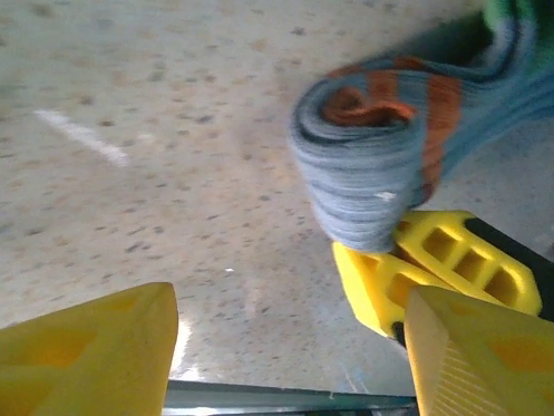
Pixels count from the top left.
hmm, the grey-blue sock at (373, 148)... left of my hand or right?
Right.
How far above or below the gripper's pointing line does the grey-blue sock at (373, 148) sit in the in-hand camera (centimeters)? No need to be exact. Write numbers in words.
Up by two centimetres.
